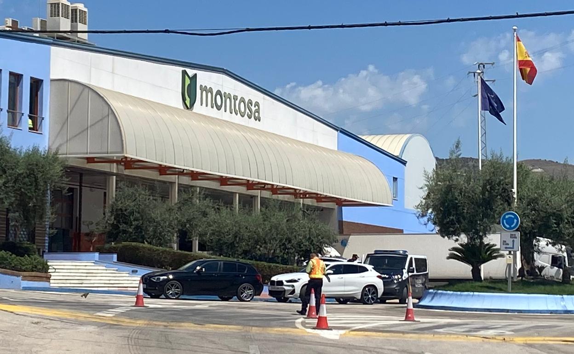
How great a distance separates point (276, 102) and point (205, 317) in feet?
114

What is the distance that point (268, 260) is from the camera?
3966 centimetres

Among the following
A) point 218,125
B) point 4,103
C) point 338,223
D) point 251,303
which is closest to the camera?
point 251,303

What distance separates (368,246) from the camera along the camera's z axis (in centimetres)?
5019

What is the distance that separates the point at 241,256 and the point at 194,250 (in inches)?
134

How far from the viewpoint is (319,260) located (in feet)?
69.9

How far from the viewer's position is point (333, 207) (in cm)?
5744

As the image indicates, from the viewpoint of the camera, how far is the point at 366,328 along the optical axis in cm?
1836

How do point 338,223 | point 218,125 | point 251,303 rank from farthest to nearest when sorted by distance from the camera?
point 338,223
point 218,125
point 251,303

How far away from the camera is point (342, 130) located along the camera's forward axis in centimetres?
6103

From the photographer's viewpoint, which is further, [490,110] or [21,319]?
[490,110]

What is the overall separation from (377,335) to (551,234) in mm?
15757

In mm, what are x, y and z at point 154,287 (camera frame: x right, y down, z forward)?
(-4172, 3463, 27594)

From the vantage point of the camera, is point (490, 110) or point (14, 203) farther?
point (490, 110)

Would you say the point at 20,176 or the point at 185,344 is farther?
the point at 20,176

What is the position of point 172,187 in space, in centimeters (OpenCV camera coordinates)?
(-560, 53, 4281)

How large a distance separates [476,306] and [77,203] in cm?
2213

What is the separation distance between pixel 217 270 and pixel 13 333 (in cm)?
1392

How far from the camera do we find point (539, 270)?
36.1 metres

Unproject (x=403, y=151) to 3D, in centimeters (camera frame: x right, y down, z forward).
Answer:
(931, -205, 7038)

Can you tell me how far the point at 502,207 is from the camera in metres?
30.2

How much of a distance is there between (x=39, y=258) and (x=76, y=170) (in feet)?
28.2

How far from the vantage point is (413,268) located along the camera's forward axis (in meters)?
32.3
